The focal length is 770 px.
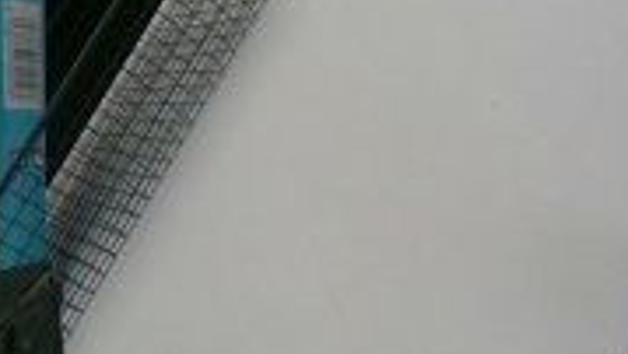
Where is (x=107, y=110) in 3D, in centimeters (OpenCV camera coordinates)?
(-15.3, -4.8, 56.4)

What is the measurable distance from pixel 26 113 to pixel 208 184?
119 millimetres

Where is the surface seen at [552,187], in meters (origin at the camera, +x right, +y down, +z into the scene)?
(0.075, 0.004, 0.247)

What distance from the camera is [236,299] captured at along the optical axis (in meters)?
0.332

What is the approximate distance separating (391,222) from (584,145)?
76 millimetres

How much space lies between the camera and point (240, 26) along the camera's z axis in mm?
481

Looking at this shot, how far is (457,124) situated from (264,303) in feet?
0.350

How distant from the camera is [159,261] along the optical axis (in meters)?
0.398

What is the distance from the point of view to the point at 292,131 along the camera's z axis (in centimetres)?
37.5

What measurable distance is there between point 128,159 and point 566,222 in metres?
0.324

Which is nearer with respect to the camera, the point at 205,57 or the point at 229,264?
the point at 229,264

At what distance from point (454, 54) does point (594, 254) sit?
0.124 metres

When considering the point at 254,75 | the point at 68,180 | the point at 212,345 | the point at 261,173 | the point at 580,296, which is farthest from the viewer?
the point at 68,180

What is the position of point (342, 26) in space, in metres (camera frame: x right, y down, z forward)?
(0.014, -0.075, 0.398)

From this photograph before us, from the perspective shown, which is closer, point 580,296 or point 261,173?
point 580,296

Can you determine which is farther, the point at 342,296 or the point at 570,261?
the point at 342,296

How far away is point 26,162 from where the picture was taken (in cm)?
43.5

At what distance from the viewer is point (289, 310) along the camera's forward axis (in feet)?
0.998

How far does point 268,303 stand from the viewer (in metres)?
0.317

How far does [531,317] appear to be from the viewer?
8.87 inches

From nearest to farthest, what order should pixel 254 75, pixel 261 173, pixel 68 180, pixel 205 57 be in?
pixel 261 173 → pixel 254 75 → pixel 205 57 → pixel 68 180

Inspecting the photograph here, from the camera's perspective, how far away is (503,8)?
0.315m

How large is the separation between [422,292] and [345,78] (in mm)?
140
